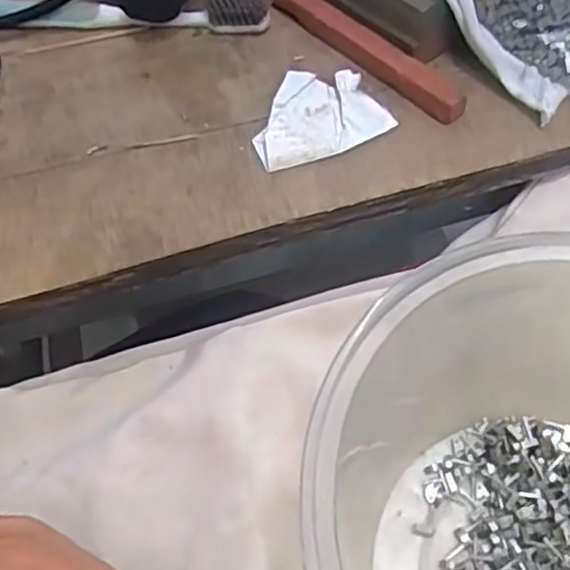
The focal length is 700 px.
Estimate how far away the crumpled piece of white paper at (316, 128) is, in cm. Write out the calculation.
Opposite edges: (266, 124), (398, 124)
True span ≈ 5.2 cm
Apparent span = 398 - 266 = 132 px
Distance from the camera = focal length · true span / apparent span = 700 · 5.2 / 132 = 27.6 cm
